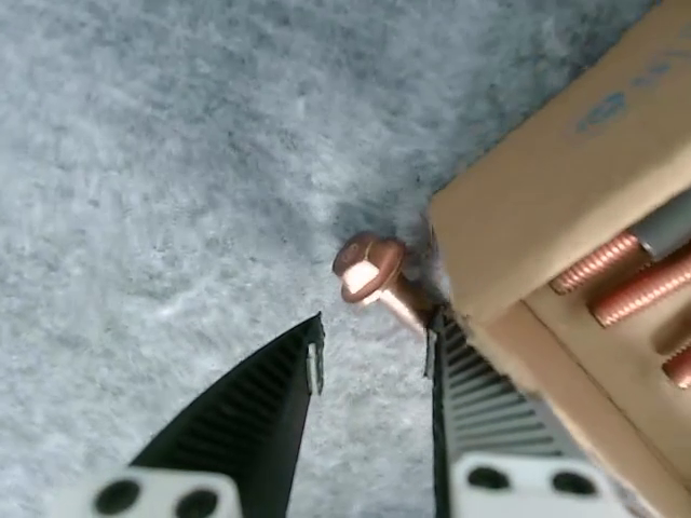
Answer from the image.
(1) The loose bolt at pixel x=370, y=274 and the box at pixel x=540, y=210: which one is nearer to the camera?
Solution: box
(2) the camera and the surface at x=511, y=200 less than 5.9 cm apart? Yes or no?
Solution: No.
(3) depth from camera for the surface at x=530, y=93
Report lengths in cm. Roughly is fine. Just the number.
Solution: 12
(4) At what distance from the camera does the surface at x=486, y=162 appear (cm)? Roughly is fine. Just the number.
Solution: 12
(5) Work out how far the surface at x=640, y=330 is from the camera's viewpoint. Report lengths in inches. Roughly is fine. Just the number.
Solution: 6
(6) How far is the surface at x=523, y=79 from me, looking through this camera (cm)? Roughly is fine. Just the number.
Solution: 12
